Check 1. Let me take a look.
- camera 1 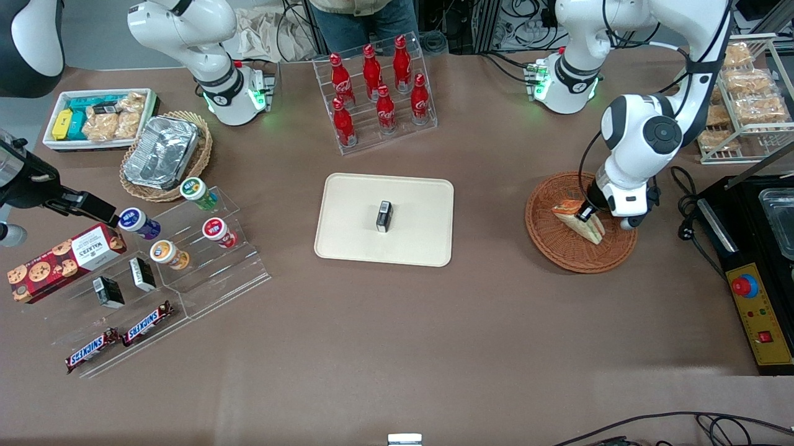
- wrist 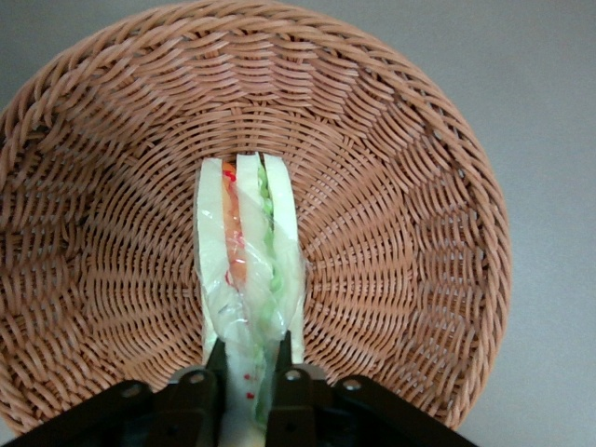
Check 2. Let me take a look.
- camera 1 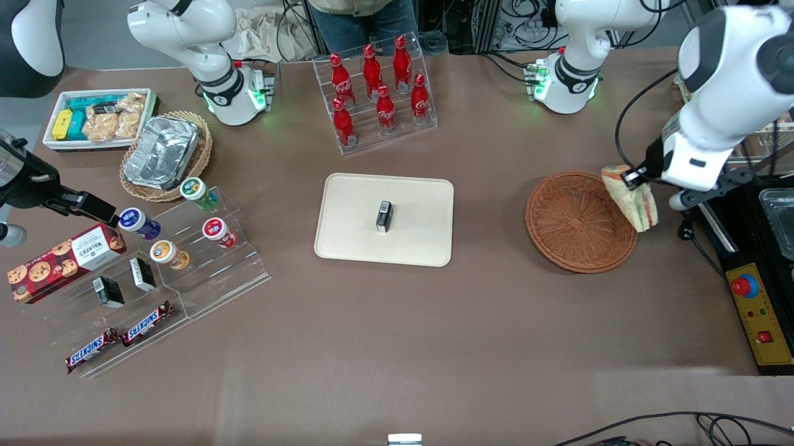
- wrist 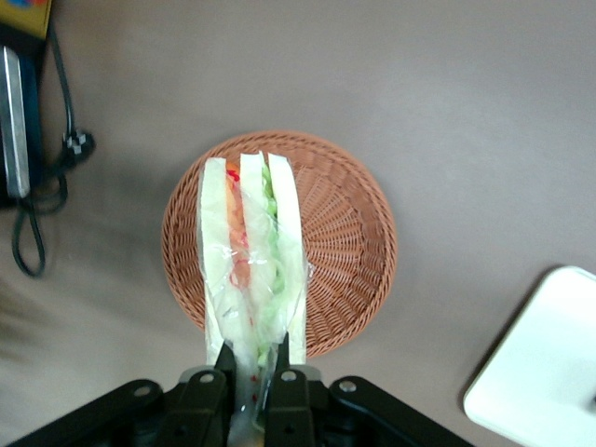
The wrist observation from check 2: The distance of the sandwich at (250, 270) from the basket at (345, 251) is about 0.334 m.
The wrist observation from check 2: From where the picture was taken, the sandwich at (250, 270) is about 0.159 m away.
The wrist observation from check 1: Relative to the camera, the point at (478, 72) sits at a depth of 0.229 m.
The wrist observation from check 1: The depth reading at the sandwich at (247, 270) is 0.157 m.
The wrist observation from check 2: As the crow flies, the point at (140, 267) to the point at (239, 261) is 0.415 m.
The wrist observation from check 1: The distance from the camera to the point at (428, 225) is 0.221 m.
